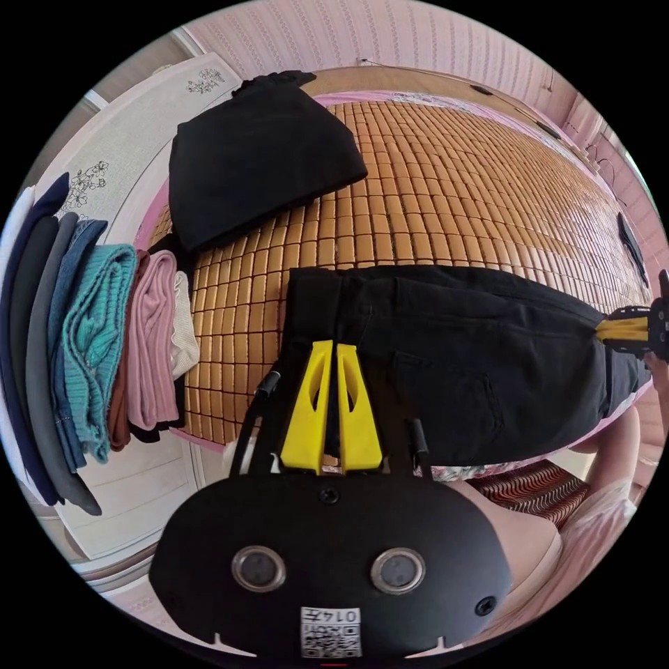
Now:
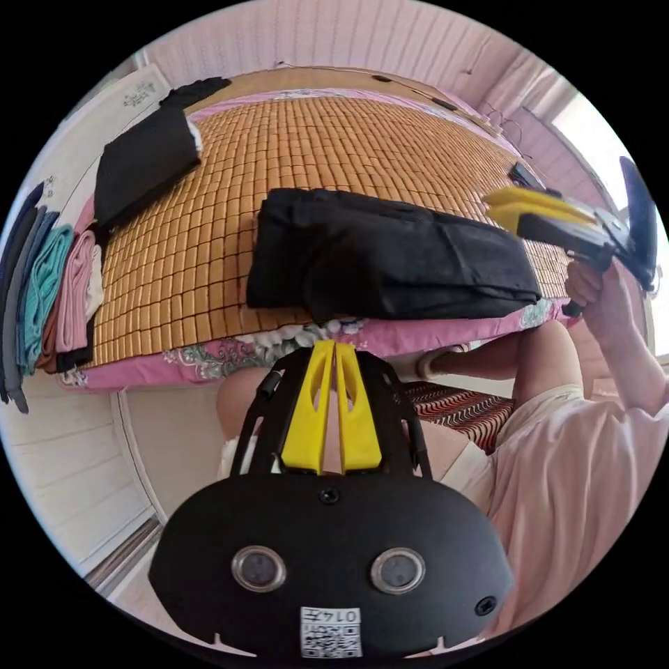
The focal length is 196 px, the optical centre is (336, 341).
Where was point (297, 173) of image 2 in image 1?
[490, 235]
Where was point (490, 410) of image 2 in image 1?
[571, 495]
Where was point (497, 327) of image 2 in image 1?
[601, 426]
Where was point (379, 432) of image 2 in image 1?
on the gripper
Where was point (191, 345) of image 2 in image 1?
hidden
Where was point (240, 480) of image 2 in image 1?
on the gripper
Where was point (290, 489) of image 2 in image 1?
on the gripper
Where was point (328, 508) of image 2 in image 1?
on the gripper
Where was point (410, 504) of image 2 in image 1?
on the gripper
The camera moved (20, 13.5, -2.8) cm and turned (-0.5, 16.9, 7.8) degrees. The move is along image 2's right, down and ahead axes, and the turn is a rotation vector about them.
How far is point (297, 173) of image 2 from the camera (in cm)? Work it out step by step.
In image 1: (490, 235)
Lens distortion: too large to triangulate
Estimated depth ≈ 27.9 cm
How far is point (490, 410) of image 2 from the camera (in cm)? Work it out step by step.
In image 1: (571, 495)
Lens distortion: too large to triangulate
Estimated depth ≈ 31.8 cm
